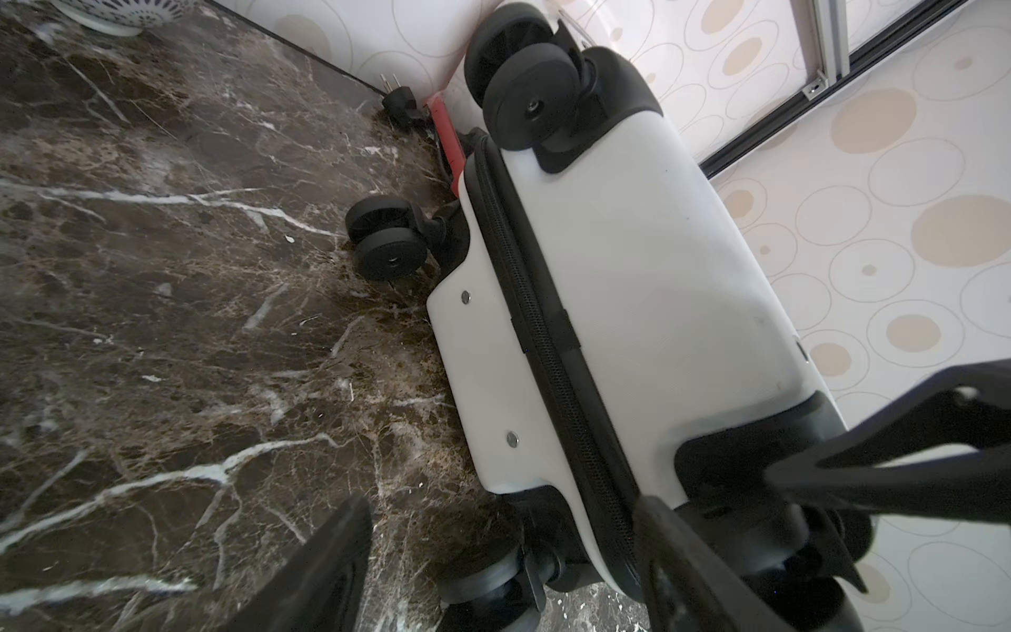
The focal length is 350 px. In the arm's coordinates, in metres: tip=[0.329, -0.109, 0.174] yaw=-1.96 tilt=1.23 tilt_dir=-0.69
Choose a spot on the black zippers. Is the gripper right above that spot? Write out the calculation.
Black zippers: at (546, 338)
Going straight down, the gripper lands at: (310, 559)
Gap right in the image ≈ 0.070 m
Gap up in the image ≈ 0.103 m
Image right, in the arm's axes = (cos(yaw), sin(yaw)) = (cos(-1.96), sin(-1.96)) = (-0.379, -0.925)
Image up, in the arm's axes = (-sin(yaw), cos(yaw)) = (0.925, -0.379)
Move = gap right × image right + gap up × image up = 0.070 × (-0.379, -0.925) + 0.103 × (0.925, -0.379) = (0.069, -0.104) m
Target = tip + move = (0.329, -0.109) + (0.069, -0.104) = (0.398, -0.213) m
Distance to move = √(0.069² + (-0.104)²) = 0.125 m
Lined up (within 0.02 m)? 0.125 ≥ 0.02, so no
